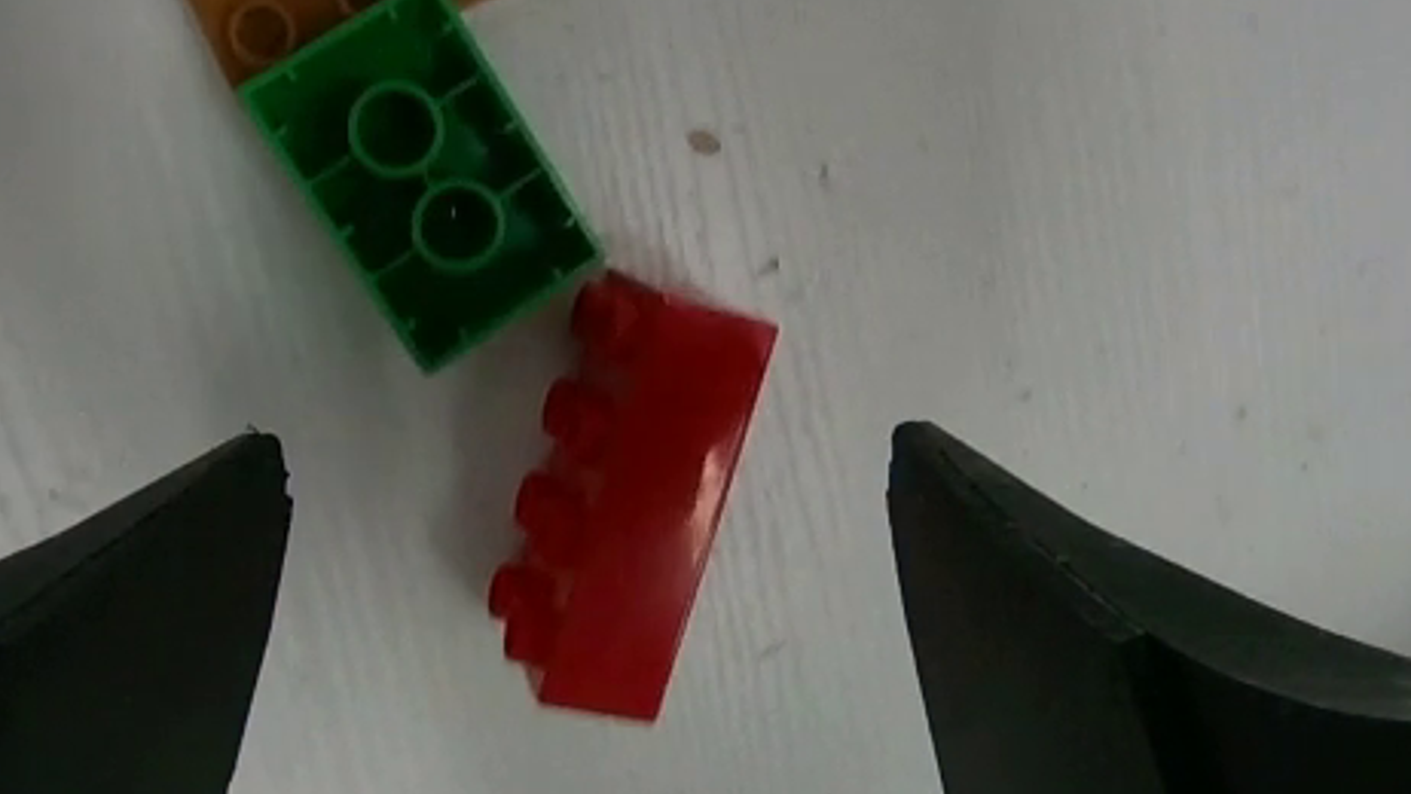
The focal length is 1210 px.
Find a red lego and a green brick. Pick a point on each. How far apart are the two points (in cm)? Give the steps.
Red lego: pixel (618, 514), depth ~ 17.6 cm
Green brick: pixel (389, 117), depth ~ 17.0 cm
Offset in the image plane ~ 6.5 cm
Depth offset = 17.6 - 17.0 = 0.6 cm
Total distance = sqrt(offset in the image plane**2 + depth offset**2) = sqrt(6.5**2 + 0.6**2) = 6.5 cm
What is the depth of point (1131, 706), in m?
0.078
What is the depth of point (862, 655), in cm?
22.5
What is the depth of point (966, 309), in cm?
22.0
